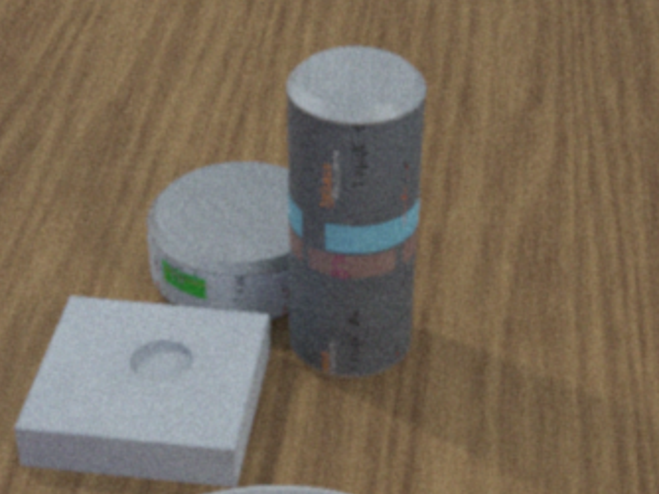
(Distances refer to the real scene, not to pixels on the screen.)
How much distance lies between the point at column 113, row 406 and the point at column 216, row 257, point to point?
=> about 0.088 metres
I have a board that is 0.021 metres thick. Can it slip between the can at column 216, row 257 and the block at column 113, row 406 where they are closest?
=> no
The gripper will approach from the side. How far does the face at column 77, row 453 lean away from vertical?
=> about 0 deg
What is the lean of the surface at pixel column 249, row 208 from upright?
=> about 90 deg
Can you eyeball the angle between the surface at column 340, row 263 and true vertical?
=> about 0 deg
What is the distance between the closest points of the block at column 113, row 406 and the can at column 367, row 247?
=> about 0.009 metres
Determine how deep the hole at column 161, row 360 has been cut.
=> about 0.005 metres
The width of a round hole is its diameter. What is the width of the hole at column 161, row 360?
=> about 0.026 metres
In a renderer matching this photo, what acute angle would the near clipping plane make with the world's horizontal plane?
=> about 53 deg
